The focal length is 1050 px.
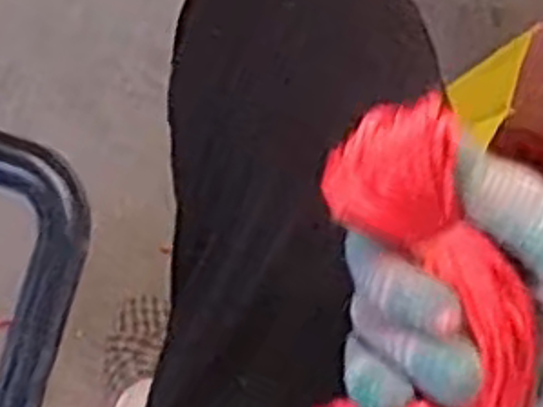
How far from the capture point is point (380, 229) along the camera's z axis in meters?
0.322

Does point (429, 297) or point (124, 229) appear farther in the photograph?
point (124, 229)

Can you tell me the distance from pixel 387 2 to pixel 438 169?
0.249 m

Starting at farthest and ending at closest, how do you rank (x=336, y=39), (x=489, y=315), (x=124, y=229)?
(x=124, y=229), (x=336, y=39), (x=489, y=315)

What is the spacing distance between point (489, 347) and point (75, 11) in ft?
2.490

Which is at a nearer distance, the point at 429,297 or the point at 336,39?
the point at 429,297

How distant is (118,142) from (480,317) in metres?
0.692

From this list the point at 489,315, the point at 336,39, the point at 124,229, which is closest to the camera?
the point at 489,315

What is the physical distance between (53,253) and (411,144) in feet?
0.369

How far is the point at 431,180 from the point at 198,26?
271 mm

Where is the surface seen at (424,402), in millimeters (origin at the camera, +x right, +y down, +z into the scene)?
(47, 61, 324)

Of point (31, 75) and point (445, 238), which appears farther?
point (31, 75)

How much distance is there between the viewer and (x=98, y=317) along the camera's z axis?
94.3 centimetres

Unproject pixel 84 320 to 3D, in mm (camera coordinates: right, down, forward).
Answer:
(-163, 102, 932)

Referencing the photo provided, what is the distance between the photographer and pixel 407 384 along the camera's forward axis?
32.7 cm

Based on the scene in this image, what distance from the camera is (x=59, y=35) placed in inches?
39.04

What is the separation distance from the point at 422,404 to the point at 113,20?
73.6 cm

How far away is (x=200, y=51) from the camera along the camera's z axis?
0.556 metres

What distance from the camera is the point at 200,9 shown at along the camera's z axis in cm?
55.3

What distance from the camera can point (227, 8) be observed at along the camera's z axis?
551mm

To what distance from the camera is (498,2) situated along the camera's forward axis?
100.0cm

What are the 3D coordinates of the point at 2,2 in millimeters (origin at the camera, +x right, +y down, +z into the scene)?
(-258, -193, 1004)

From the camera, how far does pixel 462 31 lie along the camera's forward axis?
3.291 feet
